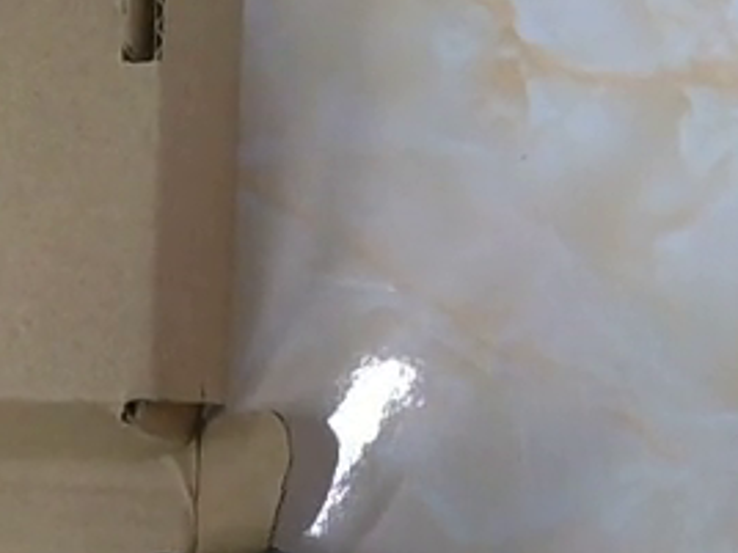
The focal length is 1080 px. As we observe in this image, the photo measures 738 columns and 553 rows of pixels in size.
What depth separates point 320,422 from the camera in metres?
0.152

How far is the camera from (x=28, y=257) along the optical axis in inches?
5.03

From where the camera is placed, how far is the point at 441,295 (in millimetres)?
152

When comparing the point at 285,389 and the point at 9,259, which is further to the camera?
the point at 285,389

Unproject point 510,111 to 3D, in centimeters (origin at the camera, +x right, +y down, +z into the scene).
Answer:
(1.9, -2.2, 15.5)

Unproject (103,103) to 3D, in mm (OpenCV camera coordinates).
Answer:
(-31, -20, 129)

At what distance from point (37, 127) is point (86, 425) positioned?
1.78 inches

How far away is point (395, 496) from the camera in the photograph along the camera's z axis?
0.489 ft

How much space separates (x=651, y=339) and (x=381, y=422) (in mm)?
37

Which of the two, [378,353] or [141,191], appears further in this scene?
[378,353]

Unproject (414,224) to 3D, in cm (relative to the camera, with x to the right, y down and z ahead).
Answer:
(0.6, -0.7, 15.5)

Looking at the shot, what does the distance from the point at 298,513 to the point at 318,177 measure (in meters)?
0.048

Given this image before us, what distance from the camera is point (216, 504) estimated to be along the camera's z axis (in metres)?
0.150

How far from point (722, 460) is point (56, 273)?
0.088 m

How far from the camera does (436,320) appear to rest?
5.99 inches

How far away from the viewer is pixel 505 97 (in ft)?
0.510

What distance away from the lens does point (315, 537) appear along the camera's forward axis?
15.0 centimetres

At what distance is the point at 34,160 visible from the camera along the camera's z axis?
5.07 inches

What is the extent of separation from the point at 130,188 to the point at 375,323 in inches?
1.66

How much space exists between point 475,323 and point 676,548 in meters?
0.040

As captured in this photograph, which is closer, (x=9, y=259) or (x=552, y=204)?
(x=9, y=259)
